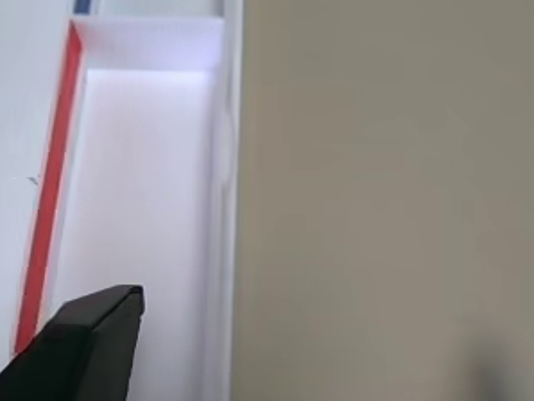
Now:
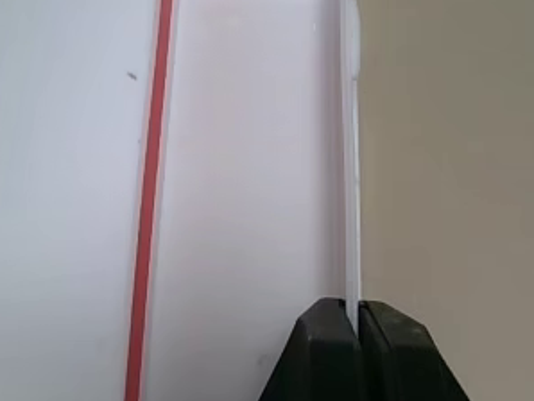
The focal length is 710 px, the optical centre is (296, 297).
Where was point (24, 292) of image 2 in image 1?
hidden
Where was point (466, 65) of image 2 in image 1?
out of view
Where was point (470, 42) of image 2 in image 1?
out of view
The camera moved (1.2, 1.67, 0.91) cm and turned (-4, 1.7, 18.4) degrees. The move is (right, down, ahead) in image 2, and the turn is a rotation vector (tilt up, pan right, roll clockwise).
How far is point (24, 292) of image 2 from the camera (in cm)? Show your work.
Match in image 1: hidden, so can't triangulate
Depth by eye ≈ 12.5 cm
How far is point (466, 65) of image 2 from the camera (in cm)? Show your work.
Match in image 1: out of view, so can't triangulate
Depth by eye ≈ 14.9 cm
